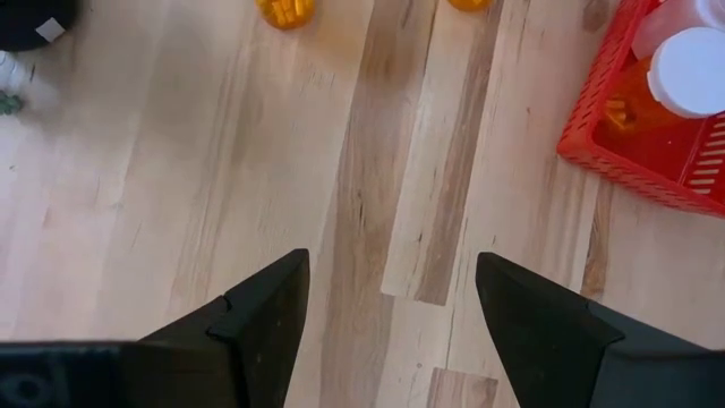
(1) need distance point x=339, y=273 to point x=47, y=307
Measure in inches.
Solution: 7.3
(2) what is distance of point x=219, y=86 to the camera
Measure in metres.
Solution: 0.243
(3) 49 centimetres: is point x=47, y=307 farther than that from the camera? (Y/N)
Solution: N
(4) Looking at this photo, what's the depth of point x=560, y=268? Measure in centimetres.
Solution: 24.3
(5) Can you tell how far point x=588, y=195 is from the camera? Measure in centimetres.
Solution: 24.6
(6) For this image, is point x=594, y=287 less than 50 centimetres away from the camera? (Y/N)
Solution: Y
